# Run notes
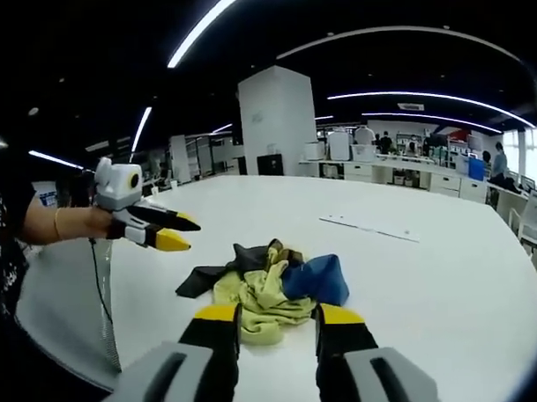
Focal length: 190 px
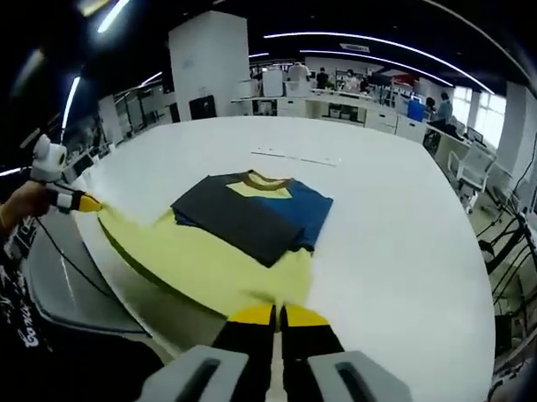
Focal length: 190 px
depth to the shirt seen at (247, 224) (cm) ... 34
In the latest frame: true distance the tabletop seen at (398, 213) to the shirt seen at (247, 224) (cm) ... 33
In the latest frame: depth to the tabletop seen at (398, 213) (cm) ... 34
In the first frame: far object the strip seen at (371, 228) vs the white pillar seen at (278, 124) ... white pillar
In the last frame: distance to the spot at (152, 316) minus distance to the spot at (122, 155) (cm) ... -79
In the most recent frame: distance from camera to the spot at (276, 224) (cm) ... 34
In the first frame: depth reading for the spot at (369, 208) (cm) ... 56
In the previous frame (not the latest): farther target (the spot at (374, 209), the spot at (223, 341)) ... spot at (374, 209)
